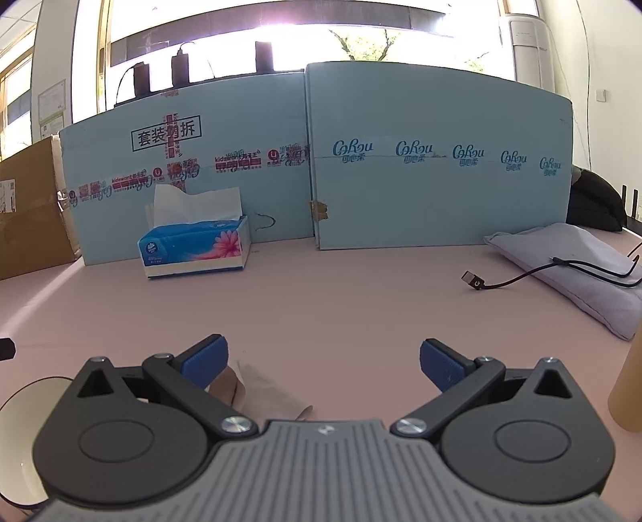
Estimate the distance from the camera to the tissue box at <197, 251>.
Approx. 389 mm
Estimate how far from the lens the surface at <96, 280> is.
Approx. 407 mm
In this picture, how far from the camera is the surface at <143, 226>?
Approx. 464 mm
